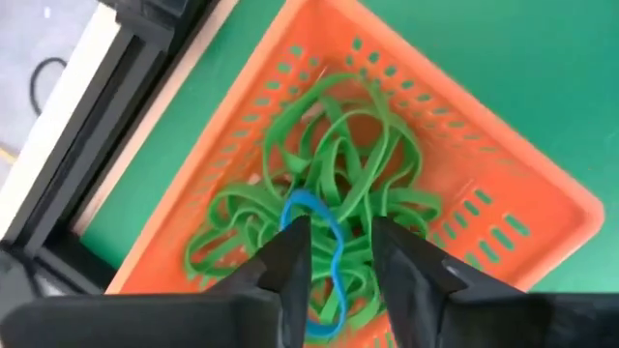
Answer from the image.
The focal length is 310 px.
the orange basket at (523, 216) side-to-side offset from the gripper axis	right: 6.5 centimeters
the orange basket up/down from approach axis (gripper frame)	up: 0.5 centimeters
